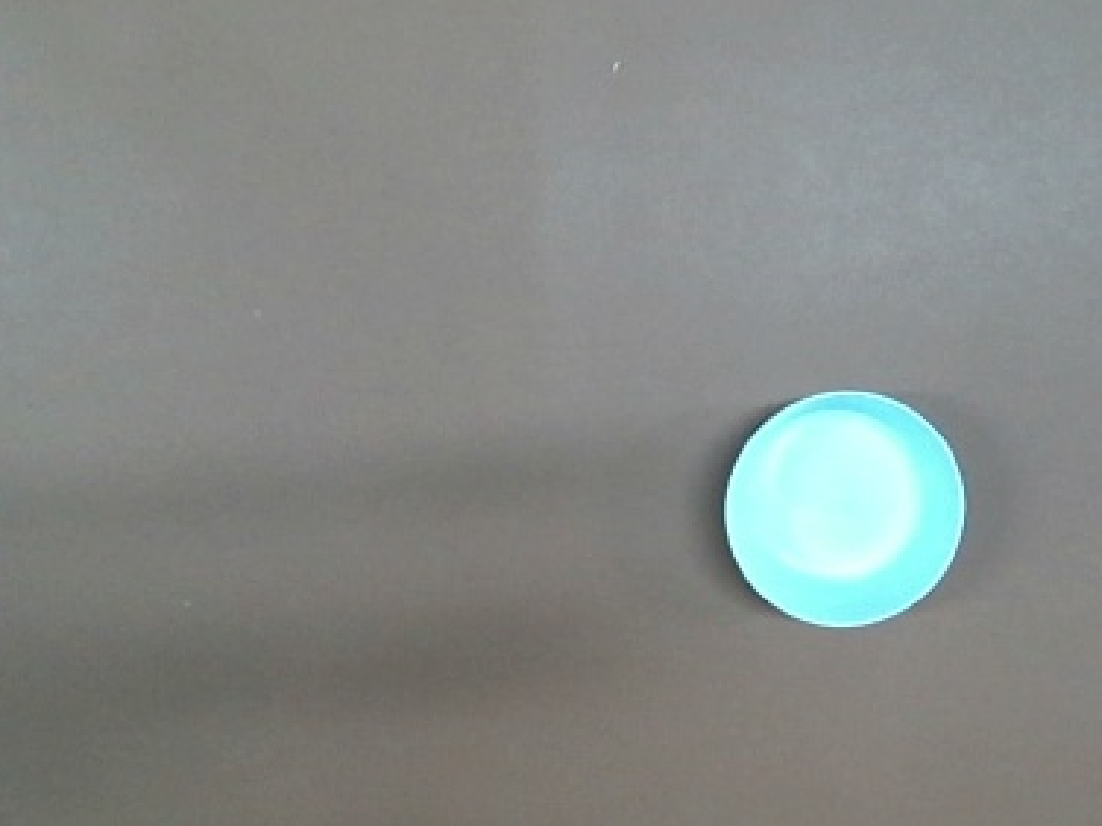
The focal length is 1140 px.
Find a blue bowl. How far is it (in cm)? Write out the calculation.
Pixel: (845, 514)
Edge pixels: (722, 509), (965, 509)
Span in the image = 965 − 722 = 243 px
Physical span ≈ 12.5 cm
Distance = focal length × physical span / span in the image = 1140 × 12.5 / 243 = 58.6 cm
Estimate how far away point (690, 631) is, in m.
0.63
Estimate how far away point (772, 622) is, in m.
0.63
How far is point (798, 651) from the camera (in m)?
0.63
